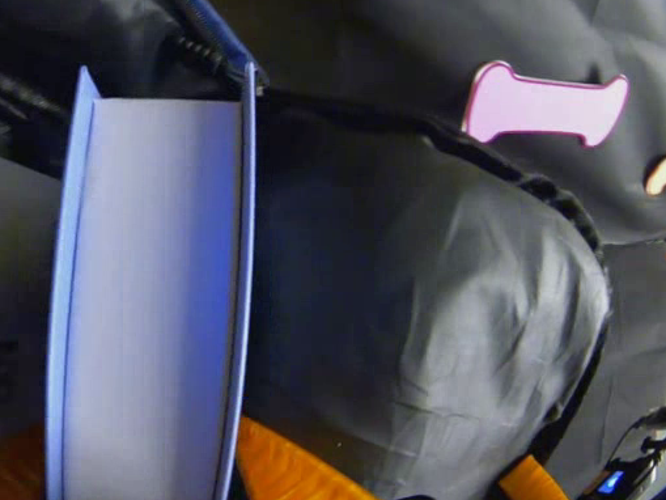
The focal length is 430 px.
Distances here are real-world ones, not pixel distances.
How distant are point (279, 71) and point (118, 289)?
395 millimetres

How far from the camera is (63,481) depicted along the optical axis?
72 mm

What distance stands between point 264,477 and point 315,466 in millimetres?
17

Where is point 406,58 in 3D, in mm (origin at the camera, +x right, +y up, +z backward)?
(97, 223, -400)

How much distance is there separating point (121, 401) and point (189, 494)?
0.034 m

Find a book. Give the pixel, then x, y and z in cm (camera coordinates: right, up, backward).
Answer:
(149, 357), at (-4.1, -2.9, -8.6)

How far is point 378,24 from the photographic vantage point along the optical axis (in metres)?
0.367

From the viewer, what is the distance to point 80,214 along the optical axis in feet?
0.277

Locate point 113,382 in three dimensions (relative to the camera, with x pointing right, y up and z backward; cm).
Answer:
(-4.9, -3.6, -8.2)

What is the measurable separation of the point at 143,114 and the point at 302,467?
12.4 centimetres

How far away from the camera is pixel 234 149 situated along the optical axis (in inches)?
3.92

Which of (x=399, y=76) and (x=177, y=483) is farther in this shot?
(x=399, y=76)

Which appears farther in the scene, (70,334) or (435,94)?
(435,94)

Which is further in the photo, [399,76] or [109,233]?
[399,76]

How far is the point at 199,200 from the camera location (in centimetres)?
9.5

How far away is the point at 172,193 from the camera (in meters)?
0.093

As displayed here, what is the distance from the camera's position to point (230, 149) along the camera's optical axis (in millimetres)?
99

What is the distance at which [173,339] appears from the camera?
8.8cm
